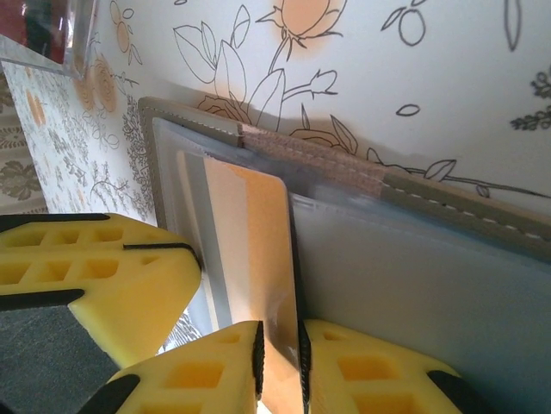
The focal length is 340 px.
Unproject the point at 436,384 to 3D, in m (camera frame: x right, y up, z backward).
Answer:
(0.028, -0.031, -0.059)

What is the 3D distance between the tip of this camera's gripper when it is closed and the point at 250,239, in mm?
28

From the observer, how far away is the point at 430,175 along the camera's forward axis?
0.061 m

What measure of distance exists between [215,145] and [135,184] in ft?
0.339

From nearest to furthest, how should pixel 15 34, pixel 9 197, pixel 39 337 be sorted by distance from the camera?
pixel 39 337 → pixel 15 34 → pixel 9 197

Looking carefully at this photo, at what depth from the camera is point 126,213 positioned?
0.695ft

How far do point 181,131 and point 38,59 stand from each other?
0.133 m

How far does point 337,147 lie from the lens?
0.075m

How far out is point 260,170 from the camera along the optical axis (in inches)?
3.44

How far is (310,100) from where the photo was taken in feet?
0.251

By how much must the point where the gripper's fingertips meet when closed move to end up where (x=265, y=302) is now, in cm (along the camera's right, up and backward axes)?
(-0.5, 0.8, -0.4)

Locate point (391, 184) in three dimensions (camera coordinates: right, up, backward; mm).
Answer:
(22, 4, -65)

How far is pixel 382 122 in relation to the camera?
65 mm

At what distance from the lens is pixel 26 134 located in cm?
45.4

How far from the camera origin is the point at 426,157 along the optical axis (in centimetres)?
6.1

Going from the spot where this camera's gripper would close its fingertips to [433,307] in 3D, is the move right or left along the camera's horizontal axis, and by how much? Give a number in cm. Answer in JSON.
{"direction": "right", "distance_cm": 2.9}

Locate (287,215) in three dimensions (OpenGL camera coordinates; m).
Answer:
(0.002, -0.002, -0.081)

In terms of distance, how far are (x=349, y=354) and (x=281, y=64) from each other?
0.067m

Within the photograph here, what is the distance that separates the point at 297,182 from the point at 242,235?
0.089ft

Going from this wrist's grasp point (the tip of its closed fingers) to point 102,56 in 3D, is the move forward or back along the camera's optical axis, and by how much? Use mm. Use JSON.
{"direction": "forward", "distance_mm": 71}

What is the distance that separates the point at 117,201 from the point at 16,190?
466 millimetres

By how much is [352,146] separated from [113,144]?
164mm

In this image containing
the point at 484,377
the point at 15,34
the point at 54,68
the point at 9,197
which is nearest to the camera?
the point at 484,377

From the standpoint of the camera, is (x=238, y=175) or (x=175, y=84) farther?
(x=175, y=84)

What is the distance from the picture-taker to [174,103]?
11.5 centimetres

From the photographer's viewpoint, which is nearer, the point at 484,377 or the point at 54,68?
the point at 484,377

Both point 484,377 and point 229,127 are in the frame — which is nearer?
point 484,377
